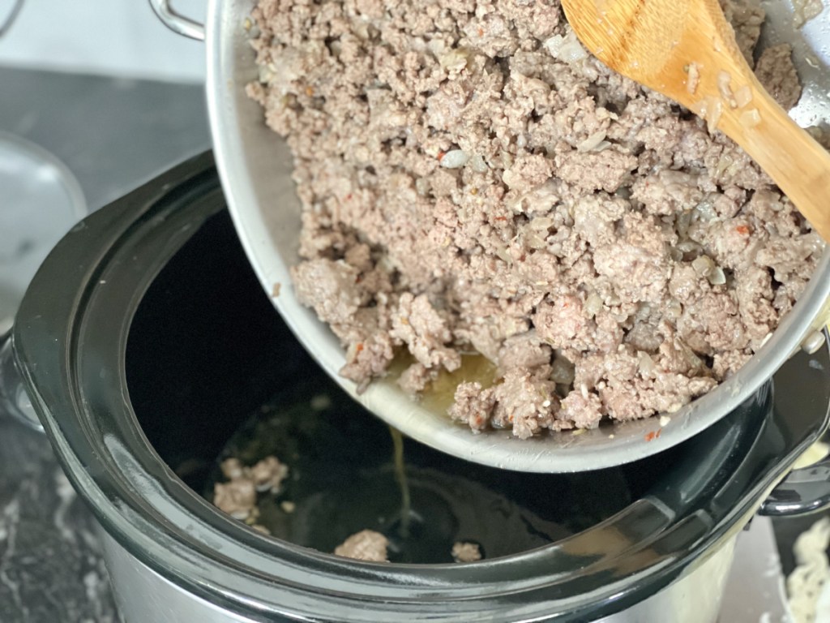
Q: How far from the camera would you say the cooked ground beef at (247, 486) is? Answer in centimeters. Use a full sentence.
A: The cooked ground beef at (247, 486) lies at roughly 66.1 centimeters from the camera.
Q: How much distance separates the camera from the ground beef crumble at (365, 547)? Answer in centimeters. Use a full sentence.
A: From the viewpoint of this photo, the ground beef crumble at (365, 547) is 62.6 centimeters away.
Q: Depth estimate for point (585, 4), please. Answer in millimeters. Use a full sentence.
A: Point (585, 4) lies at roughly 523 millimeters from the camera.
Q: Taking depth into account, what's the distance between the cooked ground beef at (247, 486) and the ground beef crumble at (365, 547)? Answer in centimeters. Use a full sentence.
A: The actual distance between the cooked ground beef at (247, 486) and the ground beef crumble at (365, 547) is close to 7.3 centimeters.
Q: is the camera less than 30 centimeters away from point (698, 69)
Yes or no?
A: no
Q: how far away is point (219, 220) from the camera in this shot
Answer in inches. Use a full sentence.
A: From where the picture was taken, point (219, 220) is about 24.9 inches away.
